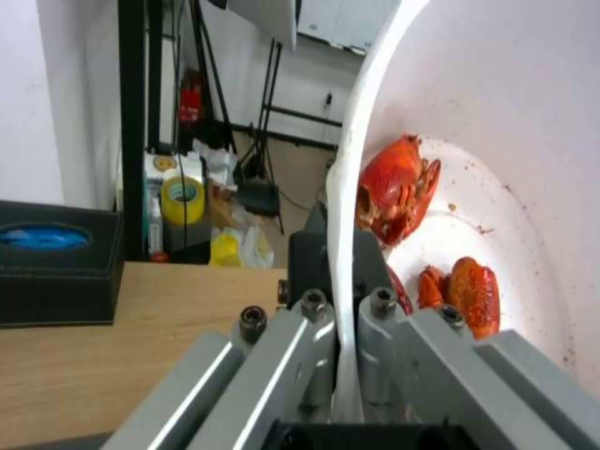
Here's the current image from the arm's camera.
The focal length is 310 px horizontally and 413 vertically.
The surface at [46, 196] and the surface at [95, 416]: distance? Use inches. 12.2 inches
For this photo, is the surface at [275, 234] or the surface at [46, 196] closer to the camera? the surface at [46, 196]
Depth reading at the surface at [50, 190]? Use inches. 21.0 inches
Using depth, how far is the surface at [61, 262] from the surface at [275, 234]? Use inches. 66.1 inches
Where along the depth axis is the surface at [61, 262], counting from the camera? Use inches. 18.5 inches
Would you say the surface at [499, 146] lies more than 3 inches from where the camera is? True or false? true
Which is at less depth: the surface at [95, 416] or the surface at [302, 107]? the surface at [95, 416]
